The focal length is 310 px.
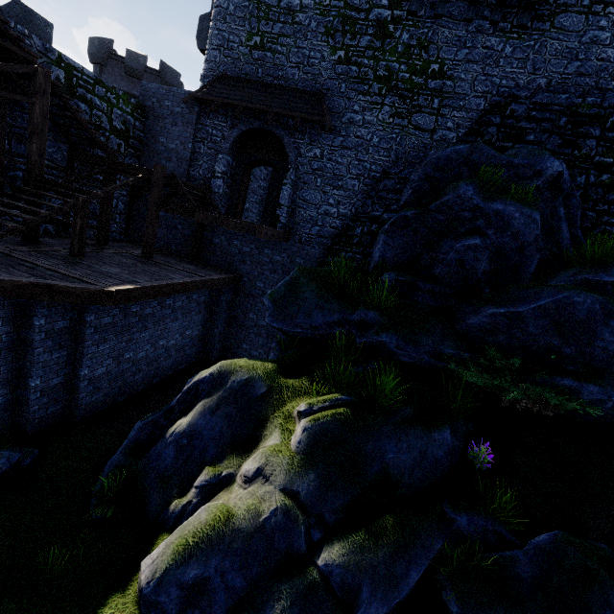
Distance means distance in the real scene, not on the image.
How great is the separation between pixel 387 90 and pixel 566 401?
1152 centimetres

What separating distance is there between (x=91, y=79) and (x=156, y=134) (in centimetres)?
289

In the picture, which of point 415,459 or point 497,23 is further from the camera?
point 497,23

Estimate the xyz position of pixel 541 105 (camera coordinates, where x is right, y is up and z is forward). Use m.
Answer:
(7.81, 6.73, 10.23)

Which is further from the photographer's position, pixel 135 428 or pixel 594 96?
pixel 594 96

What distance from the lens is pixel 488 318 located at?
724 centimetres

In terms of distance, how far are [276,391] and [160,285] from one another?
4.75m

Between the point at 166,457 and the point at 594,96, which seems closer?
the point at 166,457

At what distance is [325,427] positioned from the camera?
5641mm

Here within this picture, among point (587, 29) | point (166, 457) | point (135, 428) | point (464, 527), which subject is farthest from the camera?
point (587, 29)

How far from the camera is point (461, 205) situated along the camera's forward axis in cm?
812

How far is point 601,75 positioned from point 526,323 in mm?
9674

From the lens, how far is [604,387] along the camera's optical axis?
614 cm

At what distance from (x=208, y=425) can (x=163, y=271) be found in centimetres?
628

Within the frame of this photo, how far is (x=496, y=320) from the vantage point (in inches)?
282

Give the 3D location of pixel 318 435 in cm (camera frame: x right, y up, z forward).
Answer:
(22, -232, 556)

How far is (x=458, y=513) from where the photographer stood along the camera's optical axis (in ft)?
17.1

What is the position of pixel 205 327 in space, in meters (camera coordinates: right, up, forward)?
(-4.45, -0.91, 13.48)

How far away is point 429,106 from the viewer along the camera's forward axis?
36.8 feet

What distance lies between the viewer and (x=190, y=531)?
15.5ft

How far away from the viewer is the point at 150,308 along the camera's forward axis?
31.7 ft

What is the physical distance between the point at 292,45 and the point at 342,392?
13354 millimetres

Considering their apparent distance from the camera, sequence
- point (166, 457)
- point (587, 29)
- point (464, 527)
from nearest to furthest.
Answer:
point (464, 527), point (166, 457), point (587, 29)
